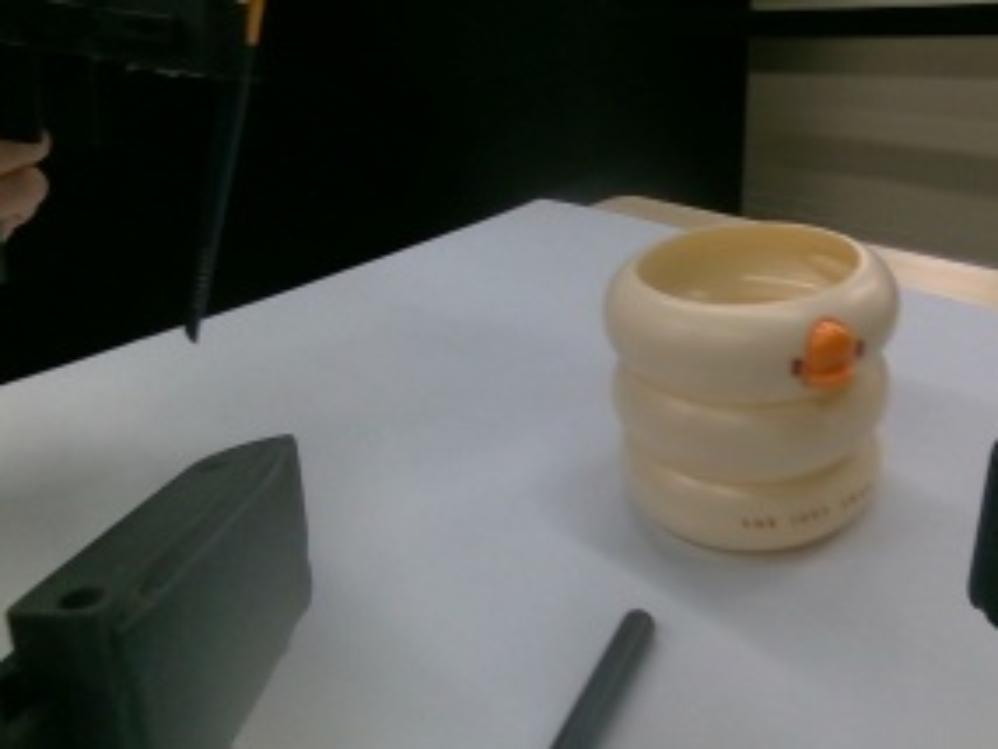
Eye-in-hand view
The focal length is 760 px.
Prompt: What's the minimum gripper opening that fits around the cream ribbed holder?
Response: 0.095 metres

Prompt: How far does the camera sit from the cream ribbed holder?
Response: 0.234 metres

